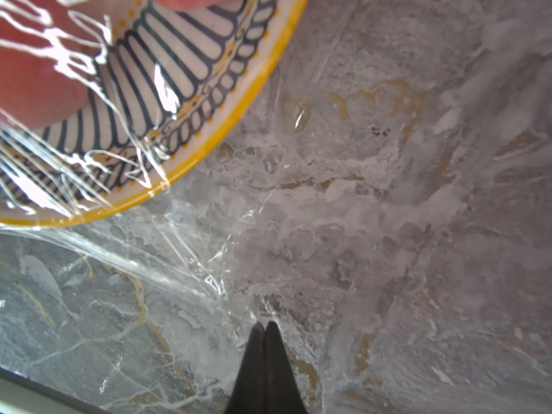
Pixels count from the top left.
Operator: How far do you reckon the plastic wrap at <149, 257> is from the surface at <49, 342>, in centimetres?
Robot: approx. 8.7 cm
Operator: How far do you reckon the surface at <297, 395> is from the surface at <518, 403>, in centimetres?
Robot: approx. 13.7 cm
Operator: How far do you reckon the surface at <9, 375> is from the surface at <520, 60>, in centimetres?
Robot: approx. 30.3 cm
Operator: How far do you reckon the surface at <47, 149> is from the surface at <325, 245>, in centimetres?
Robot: approx. 12.1 cm
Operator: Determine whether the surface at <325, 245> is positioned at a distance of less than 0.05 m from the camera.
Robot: no
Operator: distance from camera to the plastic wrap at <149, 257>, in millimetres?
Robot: approx. 117 mm
